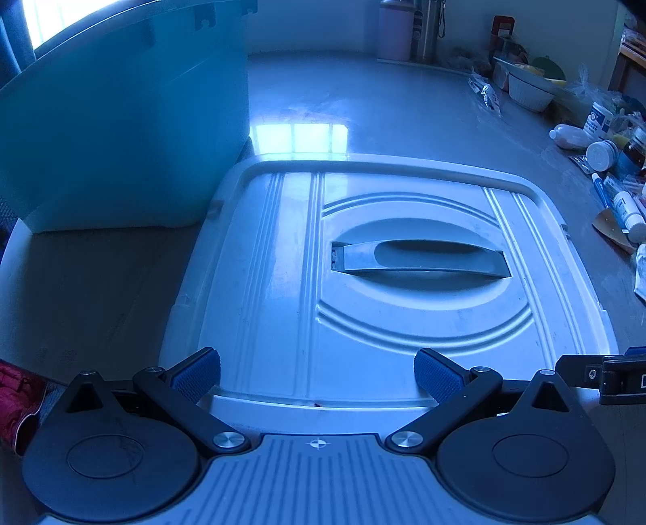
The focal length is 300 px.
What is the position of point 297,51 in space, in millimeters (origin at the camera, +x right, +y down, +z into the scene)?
(-57, -536, 558)

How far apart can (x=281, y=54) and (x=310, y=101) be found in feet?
1.116

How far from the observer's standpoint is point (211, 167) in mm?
212

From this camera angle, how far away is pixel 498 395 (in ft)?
0.266

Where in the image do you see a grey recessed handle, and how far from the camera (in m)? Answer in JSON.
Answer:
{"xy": [360, 257], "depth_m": 0.192}

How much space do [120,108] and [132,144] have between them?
28 millimetres

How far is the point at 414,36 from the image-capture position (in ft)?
1.708

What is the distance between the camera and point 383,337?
0.164 m

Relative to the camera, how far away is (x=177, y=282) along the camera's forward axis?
0.190 metres

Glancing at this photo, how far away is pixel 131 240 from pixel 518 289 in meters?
0.298

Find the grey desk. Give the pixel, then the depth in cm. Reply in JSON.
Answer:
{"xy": [384, 101], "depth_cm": 36.5}

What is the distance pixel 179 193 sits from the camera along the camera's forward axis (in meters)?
0.191

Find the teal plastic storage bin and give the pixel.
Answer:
[121, 121]

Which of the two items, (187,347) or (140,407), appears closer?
(140,407)

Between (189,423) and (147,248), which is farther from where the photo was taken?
(147,248)

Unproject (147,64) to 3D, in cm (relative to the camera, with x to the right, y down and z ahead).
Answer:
(-9.3, -11.6, 11.0)

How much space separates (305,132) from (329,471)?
321 mm

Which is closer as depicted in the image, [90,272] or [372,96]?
[90,272]

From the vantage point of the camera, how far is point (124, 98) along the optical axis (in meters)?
0.120

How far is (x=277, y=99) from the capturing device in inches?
14.33
